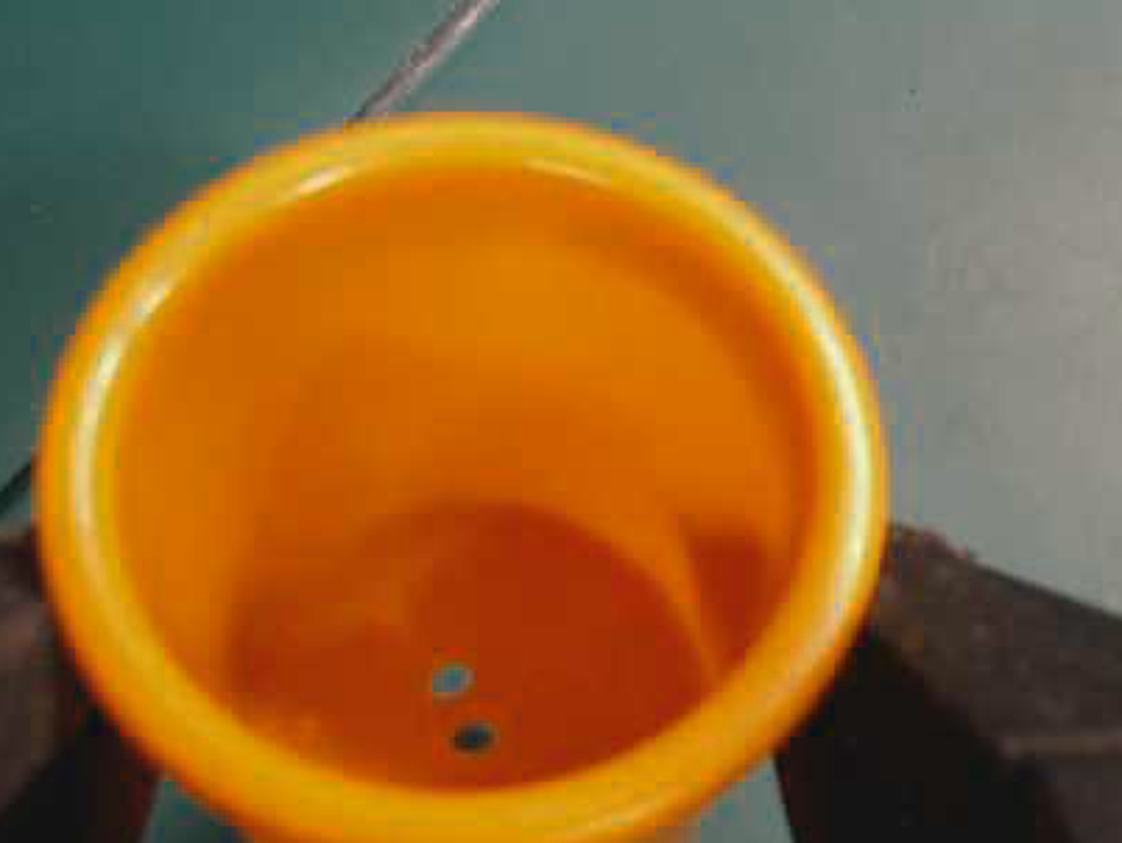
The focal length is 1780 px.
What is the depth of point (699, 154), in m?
0.21
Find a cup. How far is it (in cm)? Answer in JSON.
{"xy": [461, 481], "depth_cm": 15.6}
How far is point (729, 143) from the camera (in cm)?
21.0
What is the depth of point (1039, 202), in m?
0.20
